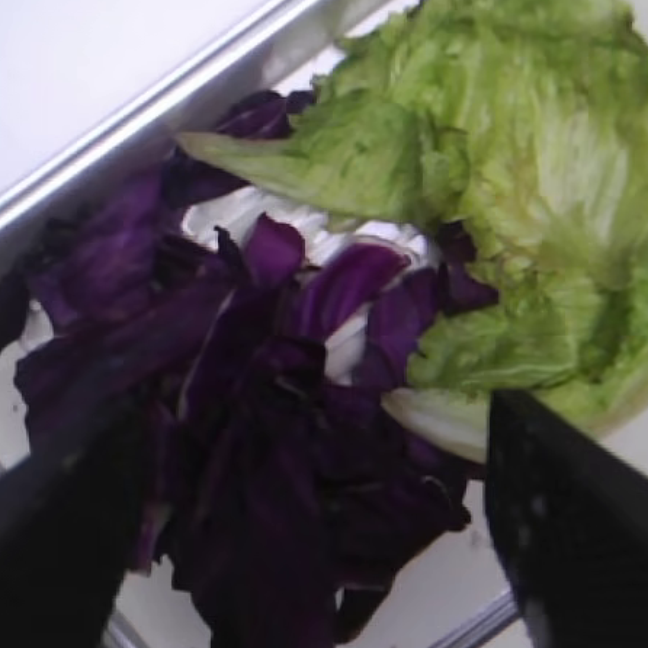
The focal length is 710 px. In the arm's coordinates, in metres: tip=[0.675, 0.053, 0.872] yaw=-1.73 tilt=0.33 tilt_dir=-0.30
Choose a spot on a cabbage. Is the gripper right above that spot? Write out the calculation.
Cabbage: pixel (268, 445)
Spot straight below the gripper: (302, 384)
Error right in the picture ≈ -0.009 m
Error up in the picture ≈ -0.014 m
Picture right, in the arm's axes = (cos(yaw), sin(yaw)) = (cos(-1.73), sin(-1.73)) = (-0.159, -0.987)
Picture up, in the arm's axes = (-sin(yaw), cos(yaw)) = (0.987, -0.159)
Move = error right · picture right + error up · picture up = -0.009 · (-0.159, -0.987) + (-0.014) · (0.987, -0.159) = (-0.012, 0.011) m
Goal = tip + move = (0.675, 0.053) + (-0.012, 0.011) = (0.663, 0.064) m
Distance to move = √((-0.012)² + 0.011²) = 0.016 m
Lined up (within 0.02 m)? 0.016 < 0.02, so yes
